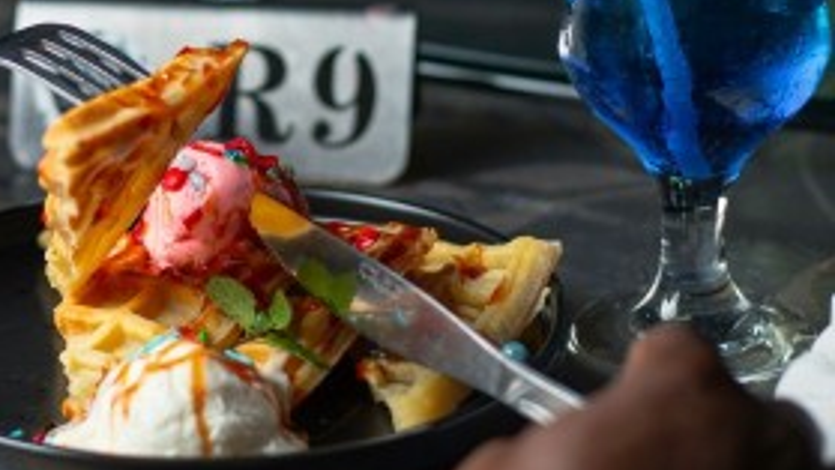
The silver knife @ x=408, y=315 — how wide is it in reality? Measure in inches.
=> Just about 0.8 in.
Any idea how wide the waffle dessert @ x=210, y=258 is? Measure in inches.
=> About 5.6 in.
